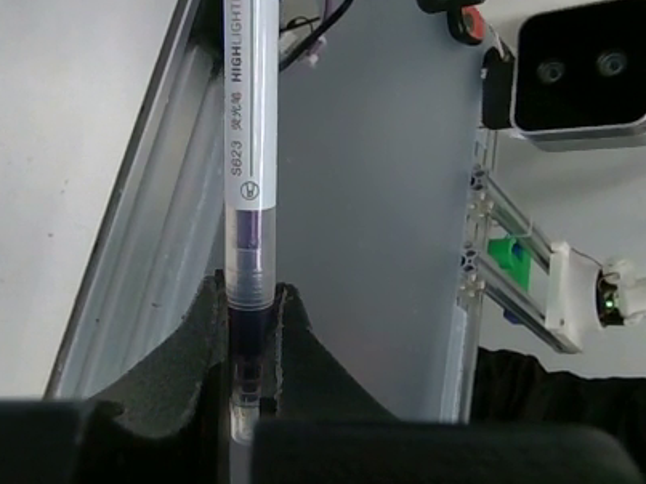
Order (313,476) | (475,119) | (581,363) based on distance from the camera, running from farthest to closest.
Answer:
(581,363) > (475,119) > (313,476)

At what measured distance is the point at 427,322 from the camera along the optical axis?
76.3cm

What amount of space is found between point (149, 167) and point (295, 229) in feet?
0.548

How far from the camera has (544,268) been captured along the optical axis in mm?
1067

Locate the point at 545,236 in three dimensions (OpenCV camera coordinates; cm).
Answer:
(36.3, -1.0, 104.8)

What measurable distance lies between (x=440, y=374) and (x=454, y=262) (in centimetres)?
14.7

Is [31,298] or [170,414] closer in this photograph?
[170,414]

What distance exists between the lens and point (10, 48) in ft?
1.213

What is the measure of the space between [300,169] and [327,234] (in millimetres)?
72

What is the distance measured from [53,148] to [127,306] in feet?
0.386

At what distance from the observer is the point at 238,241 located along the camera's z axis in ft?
0.395

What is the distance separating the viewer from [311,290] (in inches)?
23.24

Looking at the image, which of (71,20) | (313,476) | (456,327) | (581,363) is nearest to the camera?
(313,476)

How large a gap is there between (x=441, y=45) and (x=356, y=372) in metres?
0.458

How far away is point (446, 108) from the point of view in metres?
0.841

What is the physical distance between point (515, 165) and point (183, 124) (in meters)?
1.249

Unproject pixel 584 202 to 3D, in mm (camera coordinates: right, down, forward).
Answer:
(649, -99, 1596)

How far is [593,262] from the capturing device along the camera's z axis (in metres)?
1.068

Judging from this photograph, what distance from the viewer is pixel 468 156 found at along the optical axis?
888mm

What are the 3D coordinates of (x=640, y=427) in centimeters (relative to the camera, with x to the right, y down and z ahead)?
(45.8, 26.7, 93.9)

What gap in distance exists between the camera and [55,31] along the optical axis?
39.5 centimetres

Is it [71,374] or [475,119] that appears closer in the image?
[71,374]

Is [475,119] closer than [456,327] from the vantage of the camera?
No
